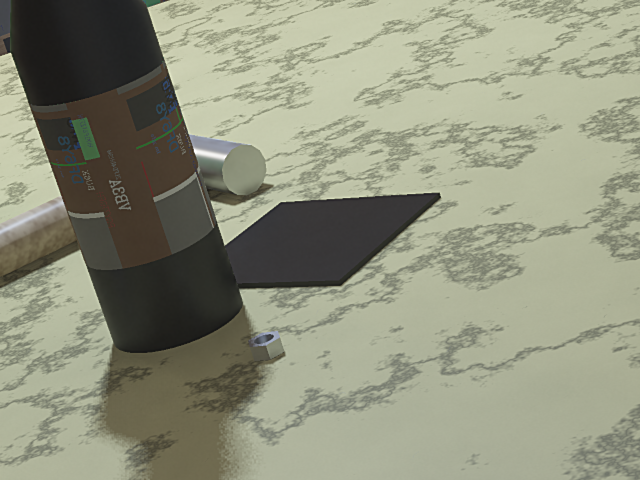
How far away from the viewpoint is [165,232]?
768 mm

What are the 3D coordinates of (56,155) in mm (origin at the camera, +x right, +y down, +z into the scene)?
(-110, -35, 764)

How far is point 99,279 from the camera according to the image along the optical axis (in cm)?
78.3

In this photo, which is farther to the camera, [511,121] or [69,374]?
[511,121]

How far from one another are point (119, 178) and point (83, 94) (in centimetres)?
3.8

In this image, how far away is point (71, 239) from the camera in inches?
37.50

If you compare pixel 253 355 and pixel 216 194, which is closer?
pixel 253 355

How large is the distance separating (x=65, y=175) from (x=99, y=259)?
0.039 metres

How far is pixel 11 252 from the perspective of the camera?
93.1 centimetres

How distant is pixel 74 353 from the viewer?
2.659 feet

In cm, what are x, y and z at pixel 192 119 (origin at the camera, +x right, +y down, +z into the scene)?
(-7.9, -7.4, 112.9)

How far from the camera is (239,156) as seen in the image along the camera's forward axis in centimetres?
94.8

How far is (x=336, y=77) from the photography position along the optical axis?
44.29 inches

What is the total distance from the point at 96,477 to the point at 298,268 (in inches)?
6.87

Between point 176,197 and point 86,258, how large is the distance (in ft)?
0.165

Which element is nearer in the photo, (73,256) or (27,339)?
(27,339)

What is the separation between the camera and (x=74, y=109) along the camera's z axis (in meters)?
0.748
